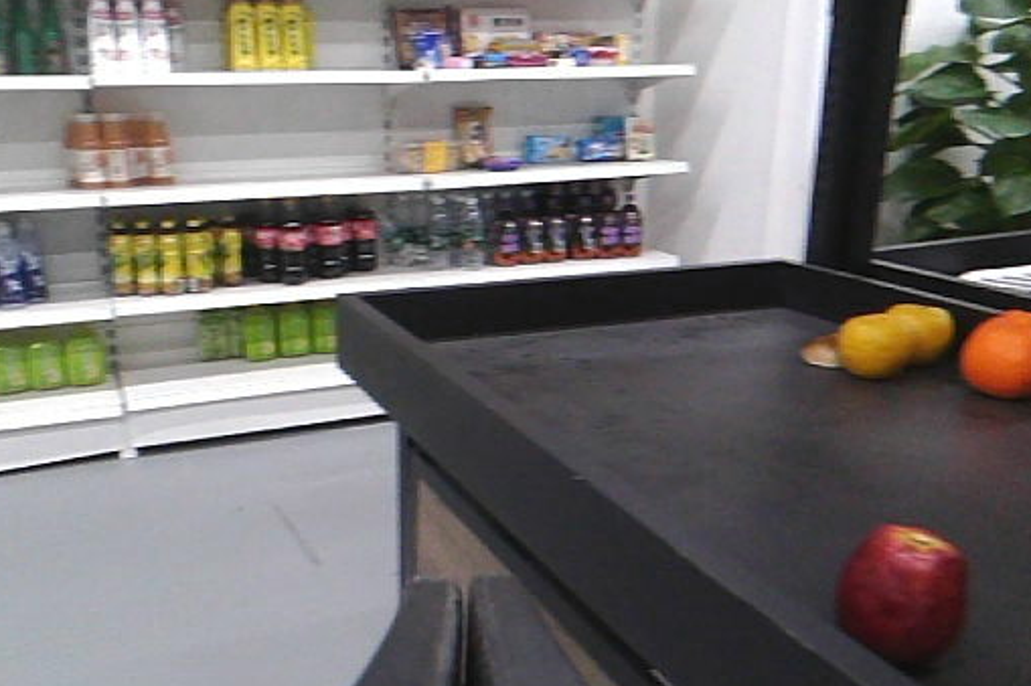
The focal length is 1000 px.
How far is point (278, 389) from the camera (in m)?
2.83
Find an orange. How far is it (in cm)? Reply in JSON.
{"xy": [1013, 353], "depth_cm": 107.1}
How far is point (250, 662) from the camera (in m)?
1.79
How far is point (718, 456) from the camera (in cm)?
93.9
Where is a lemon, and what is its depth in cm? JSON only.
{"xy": [878, 343], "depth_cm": 114.9}
